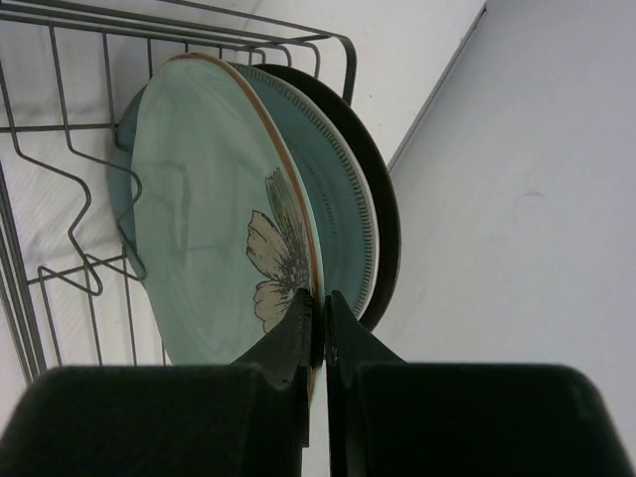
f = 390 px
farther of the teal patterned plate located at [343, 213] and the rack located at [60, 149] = The rack.
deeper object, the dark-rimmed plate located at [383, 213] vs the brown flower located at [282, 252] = The dark-rimmed plate.
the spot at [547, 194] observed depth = 57.6 cm.
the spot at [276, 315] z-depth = 16.5 cm.
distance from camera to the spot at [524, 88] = 64.3 cm.
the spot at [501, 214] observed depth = 59.6 cm.
